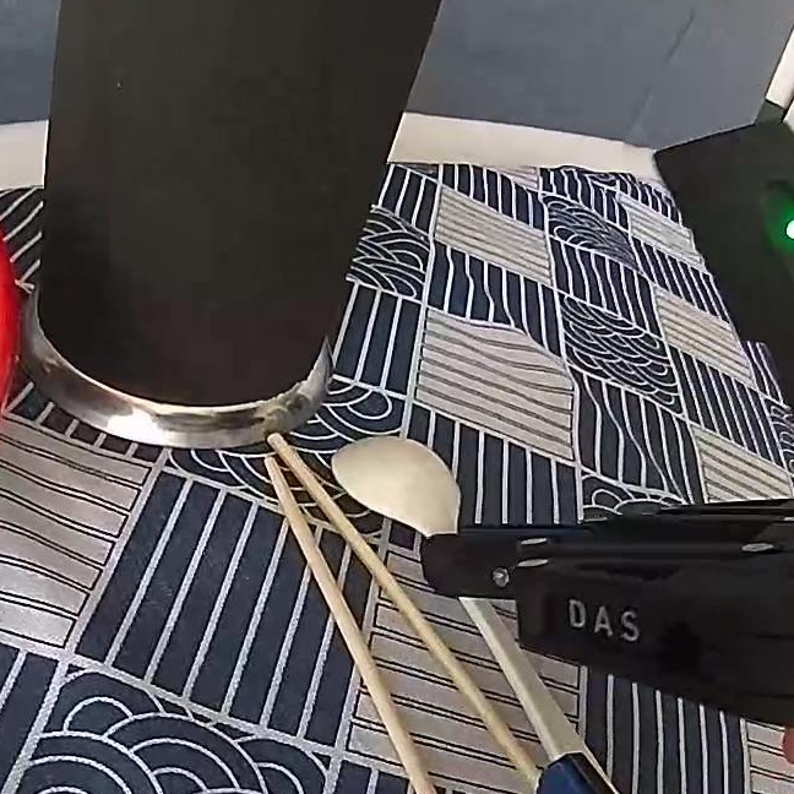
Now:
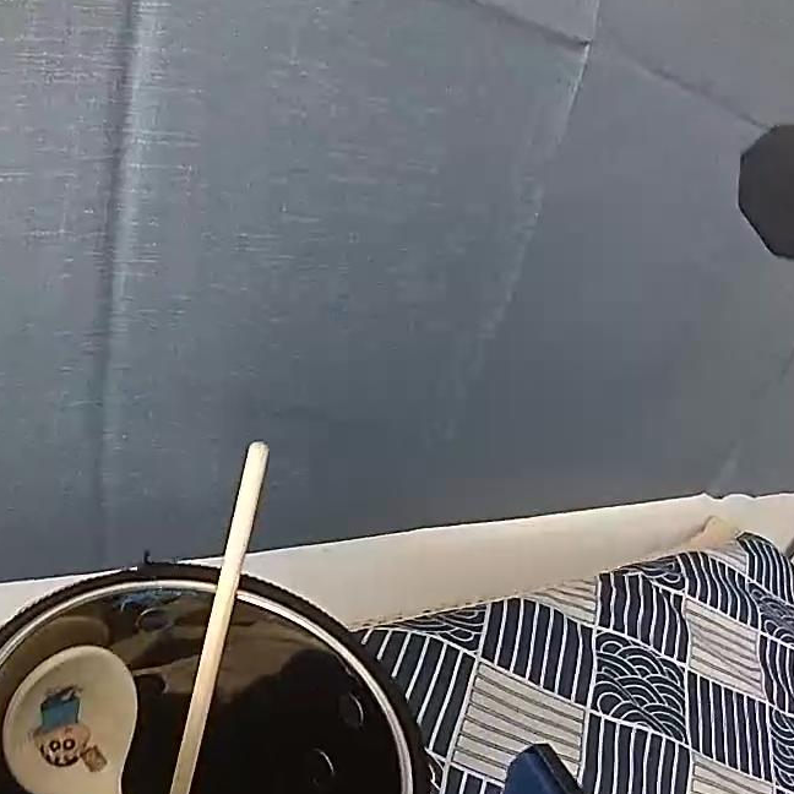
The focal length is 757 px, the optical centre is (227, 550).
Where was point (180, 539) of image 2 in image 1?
hidden
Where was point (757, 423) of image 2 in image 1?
[665, 79]
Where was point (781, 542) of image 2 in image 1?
hidden
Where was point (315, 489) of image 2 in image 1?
hidden
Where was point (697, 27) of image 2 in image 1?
out of view
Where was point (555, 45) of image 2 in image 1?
out of view
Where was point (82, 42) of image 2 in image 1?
out of view
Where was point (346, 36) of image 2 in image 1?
out of view
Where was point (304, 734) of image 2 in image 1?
out of view
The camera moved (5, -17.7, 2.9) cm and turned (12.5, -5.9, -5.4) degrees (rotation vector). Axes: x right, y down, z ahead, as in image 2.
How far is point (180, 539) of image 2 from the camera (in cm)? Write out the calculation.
Match in image 1: hidden, so can't triangulate
Depth by eye ~ 40.0 cm
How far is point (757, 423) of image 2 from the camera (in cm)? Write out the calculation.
Match in image 1: (665, 79)
Lens distortion: too large to triangulate
Depth by eye ~ 52.9 cm
